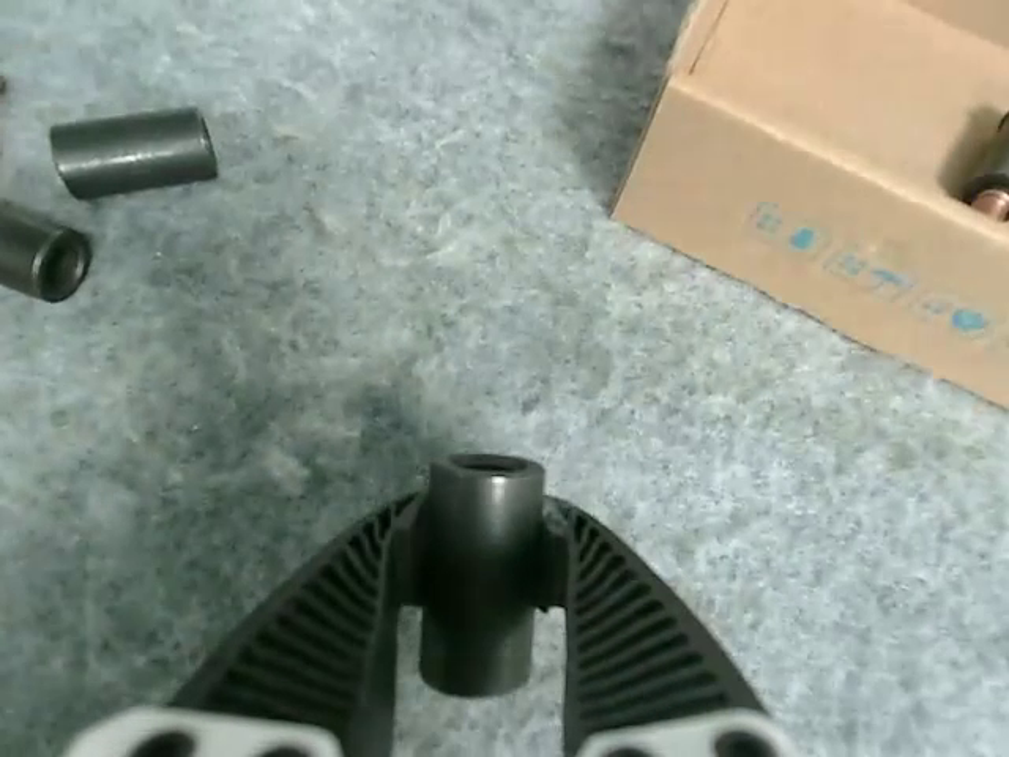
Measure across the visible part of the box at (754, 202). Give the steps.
Physical size ≈ 8.1 cm
Endpoints: (615, 202), (960, 202)
Apparent size = 960 - 615 = 345 px
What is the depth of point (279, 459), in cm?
16.0
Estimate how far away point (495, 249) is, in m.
0.191
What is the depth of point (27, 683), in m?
0.137
